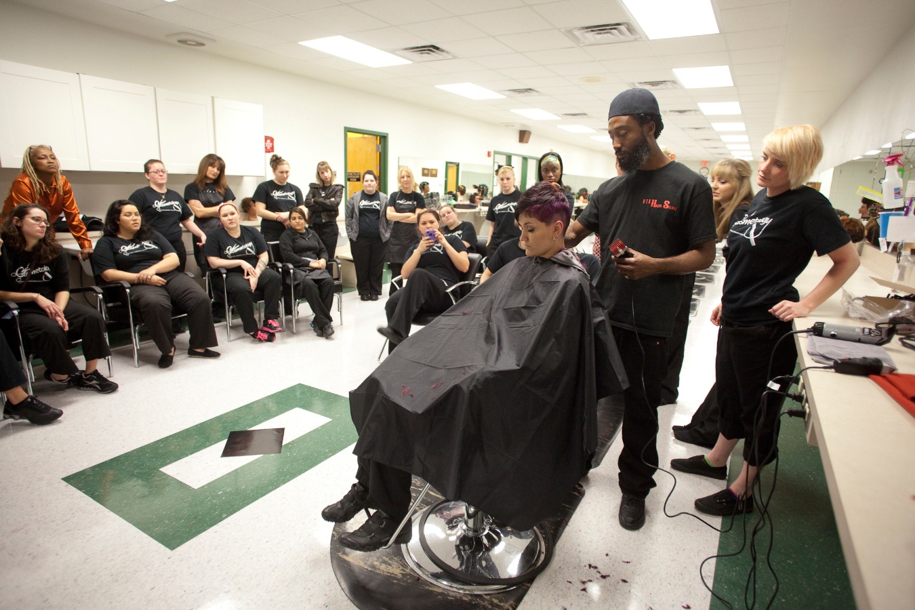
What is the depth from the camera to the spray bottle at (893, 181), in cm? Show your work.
Opposite edges: (891, 154), (892, 209)
Actual size across the view ≈ 27.9 cm
Size in pixels = √((892 − 891)² + (209 − 154)²) = 55 px
Focal length ≈ 490 px
Distance from the camera = focal length × actual size ÷ size in pixels = 490 × 27.9 ÷ 55 = 248.6 cm
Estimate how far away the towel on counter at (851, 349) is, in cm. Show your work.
Opposite edges: (806, 349), (894, 363)
Actual size across the view ≈ 25.3 cm
Size in pixels = √((894 − 806)² + (363 − 349)²) = 89 px
Distance from the camera = focal length × actual size ÷ size in pixels = 490 × 25.3 ÷ 89 = 139.3 cm
